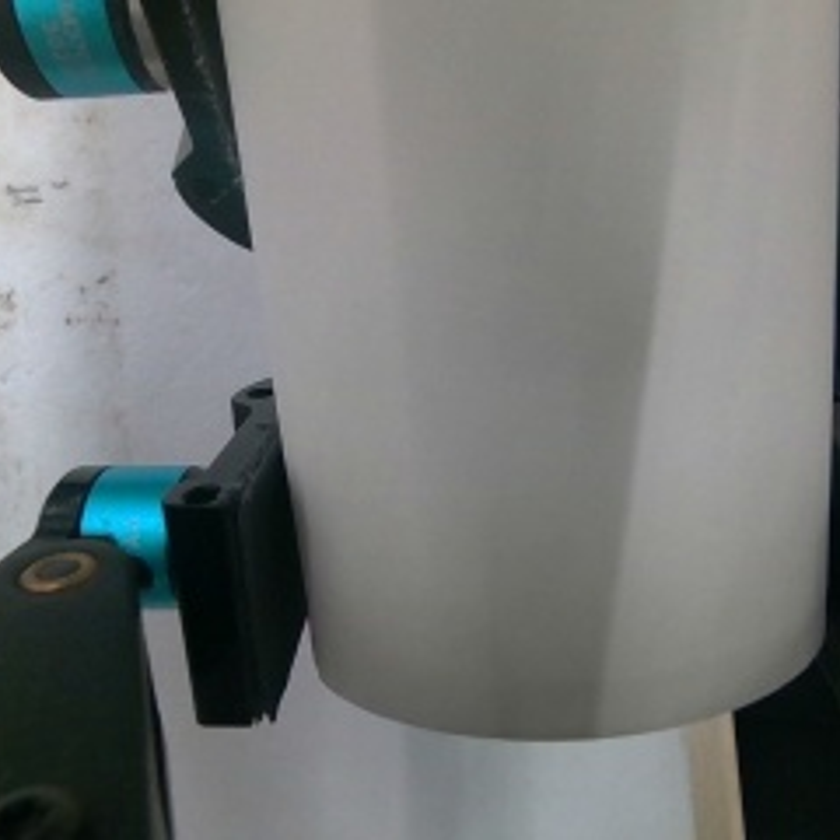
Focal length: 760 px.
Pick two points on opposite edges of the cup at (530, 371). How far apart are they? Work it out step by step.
True size ≈ 5.6 cm
Endpoints: (274, 371), (831, 371)
Size in the image = 831 − 274 = 557 px
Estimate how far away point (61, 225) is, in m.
0.197
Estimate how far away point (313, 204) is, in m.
0.068
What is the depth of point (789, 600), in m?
0.076
